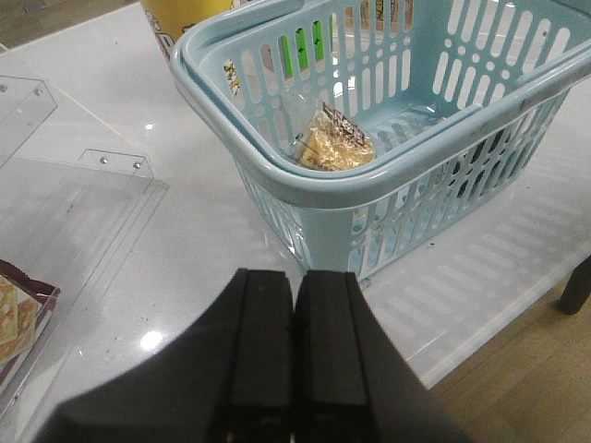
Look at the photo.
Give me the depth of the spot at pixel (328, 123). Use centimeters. 43.9
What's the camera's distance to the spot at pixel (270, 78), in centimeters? 43.5
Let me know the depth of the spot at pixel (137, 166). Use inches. 21.3
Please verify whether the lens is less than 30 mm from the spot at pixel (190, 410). no
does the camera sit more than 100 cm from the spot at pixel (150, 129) no
